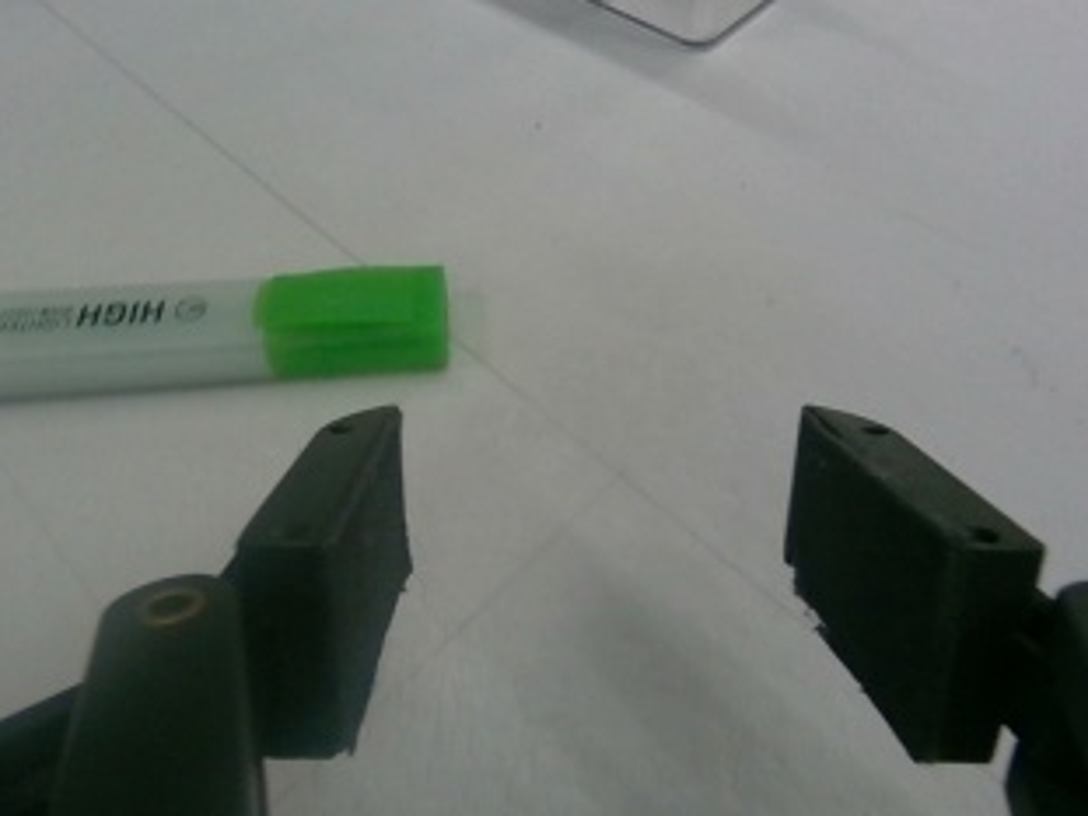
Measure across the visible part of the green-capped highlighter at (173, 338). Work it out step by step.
Real size ≈ 2.2 cm
Edges: (170, 286), (176, 384)
Size in the image = sqrt((176 - 170)^2 + (384 - 286)^2) = 98 px
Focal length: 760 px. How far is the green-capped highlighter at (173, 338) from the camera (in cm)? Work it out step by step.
Depth = focal length * real size / size in the image = 760 * 2.2 / 98 = 17.1 cm
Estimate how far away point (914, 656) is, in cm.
7.4
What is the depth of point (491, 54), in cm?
24.4
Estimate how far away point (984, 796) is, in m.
0.126
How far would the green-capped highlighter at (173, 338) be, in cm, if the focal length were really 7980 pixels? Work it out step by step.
Depth = focal length * real size / size in the image = 7980 * 2.2 / 98 = 179.1 cm
